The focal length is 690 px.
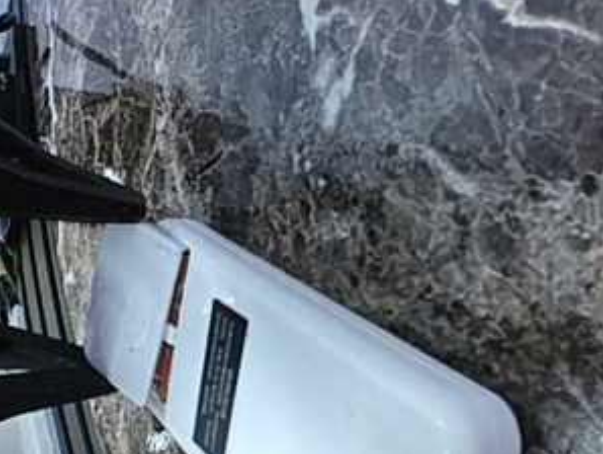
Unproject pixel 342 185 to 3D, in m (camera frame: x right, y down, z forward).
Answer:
(0.009, -0.009, 0.154)

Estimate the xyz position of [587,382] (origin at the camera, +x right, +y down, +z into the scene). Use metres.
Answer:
(0.044, 0.024, 0.098)

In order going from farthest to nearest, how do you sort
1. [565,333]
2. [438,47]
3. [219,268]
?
[219,268] → [438,47] → [565,333]

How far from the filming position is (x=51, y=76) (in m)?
0.41

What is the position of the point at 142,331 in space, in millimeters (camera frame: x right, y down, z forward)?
(-43, 28, 184)

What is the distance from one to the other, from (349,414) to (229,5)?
0.14 metres

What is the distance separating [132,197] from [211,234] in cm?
2.5

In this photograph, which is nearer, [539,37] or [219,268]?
[539,37]

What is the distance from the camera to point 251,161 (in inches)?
7.38

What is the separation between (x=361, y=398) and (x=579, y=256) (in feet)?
0.14

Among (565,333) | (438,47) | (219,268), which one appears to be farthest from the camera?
(219,268)

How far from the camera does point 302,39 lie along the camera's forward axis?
174mm

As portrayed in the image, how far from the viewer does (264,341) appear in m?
0.14

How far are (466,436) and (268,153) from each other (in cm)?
10.4

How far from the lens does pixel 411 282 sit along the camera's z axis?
0.13m

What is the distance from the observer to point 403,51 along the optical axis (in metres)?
0.14

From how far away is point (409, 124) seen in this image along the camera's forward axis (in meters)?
0.14

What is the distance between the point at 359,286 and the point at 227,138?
0.07m

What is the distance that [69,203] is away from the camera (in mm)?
173

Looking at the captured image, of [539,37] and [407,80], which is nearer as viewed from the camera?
[539,37]

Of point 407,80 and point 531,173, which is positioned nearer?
point 531,173

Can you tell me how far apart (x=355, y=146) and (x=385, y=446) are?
6.8 centimetres

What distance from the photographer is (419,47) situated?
0.14 meters
